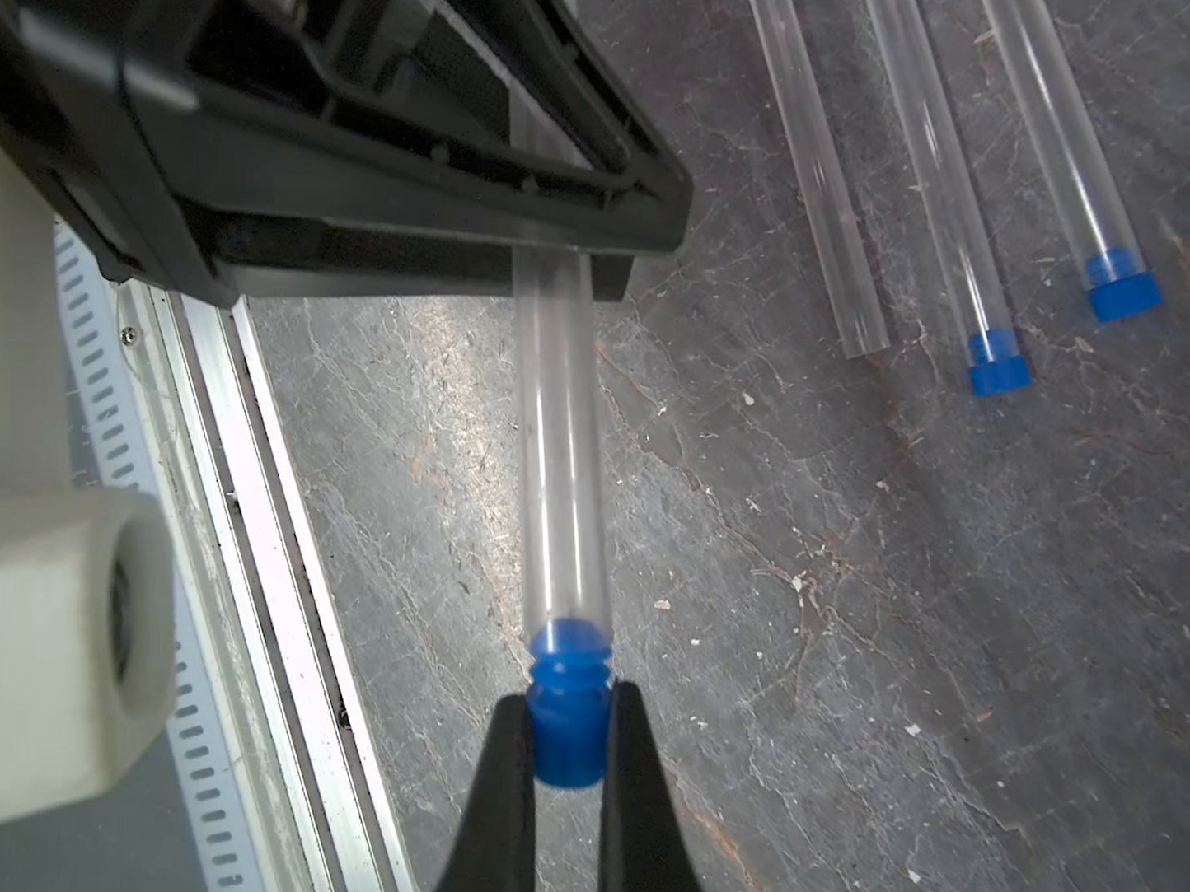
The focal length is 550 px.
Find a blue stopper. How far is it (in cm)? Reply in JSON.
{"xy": [572, 695], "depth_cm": 8.5}
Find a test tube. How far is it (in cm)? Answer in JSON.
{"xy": [1088, 201], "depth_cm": 18.8}
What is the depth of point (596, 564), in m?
0.09
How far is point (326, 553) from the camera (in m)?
0.28
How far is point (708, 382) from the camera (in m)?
0.23
